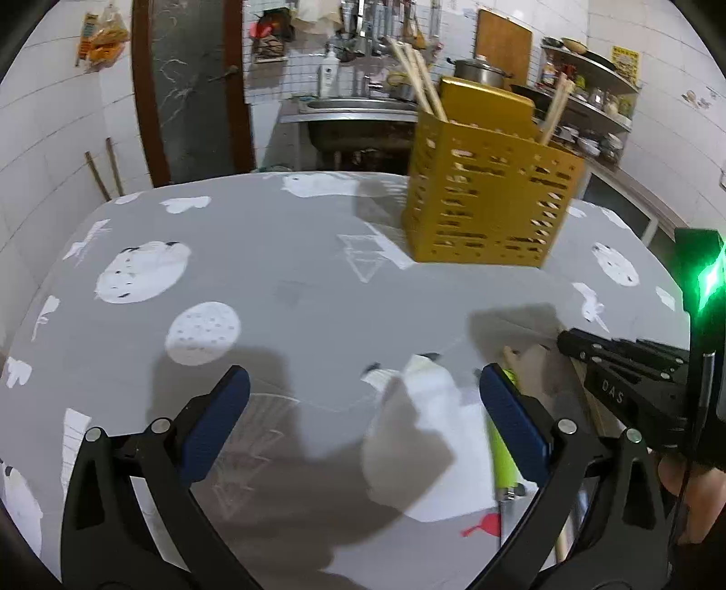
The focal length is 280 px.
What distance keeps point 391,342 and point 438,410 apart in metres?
0.056

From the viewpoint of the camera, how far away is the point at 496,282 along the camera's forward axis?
0.236m

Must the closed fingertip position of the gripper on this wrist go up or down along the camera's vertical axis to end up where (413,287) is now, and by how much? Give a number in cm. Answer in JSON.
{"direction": "up", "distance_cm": 3.7}

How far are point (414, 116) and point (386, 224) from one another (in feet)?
2.448

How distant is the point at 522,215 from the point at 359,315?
168mm

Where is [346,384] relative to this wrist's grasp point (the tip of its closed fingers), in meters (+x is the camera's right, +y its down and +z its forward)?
(-0.010, 0.022, 0.031)

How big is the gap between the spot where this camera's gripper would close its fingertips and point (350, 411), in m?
0.041

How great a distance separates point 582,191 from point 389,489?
1690 mm

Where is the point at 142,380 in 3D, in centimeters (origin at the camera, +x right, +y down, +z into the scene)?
(-15.3, 6.3, 14.2)

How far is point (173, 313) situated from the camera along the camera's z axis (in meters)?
0.186

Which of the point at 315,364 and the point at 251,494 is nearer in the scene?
the point at 251,494

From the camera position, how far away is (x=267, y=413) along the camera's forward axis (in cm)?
14.4

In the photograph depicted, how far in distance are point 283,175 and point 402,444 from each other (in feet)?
1.142

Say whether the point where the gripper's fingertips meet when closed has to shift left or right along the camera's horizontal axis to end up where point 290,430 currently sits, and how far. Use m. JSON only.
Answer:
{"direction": "left", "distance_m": 0.040}

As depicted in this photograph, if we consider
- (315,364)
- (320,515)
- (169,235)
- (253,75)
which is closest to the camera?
(320,515)

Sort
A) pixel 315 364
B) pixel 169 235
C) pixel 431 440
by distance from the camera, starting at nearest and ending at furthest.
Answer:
pixel 431 440 < pixel 315 364 < pixel 169 235

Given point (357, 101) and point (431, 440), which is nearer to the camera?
point (431, 440)

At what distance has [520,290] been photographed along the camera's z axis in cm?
23.1

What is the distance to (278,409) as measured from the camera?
14.7 cm

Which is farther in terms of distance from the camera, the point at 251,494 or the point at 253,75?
the point at 253,75

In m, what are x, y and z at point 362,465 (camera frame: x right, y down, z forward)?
(0.000, 0.093, 0.127)

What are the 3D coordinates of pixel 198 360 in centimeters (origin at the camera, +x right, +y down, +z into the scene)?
(-11.1, 4.8, 16.2)

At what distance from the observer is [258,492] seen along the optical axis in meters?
0.110

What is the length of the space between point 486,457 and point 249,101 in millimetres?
1525

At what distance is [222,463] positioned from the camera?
0.118 metres

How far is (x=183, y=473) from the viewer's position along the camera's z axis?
5.2 cm

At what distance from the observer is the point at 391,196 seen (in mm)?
328
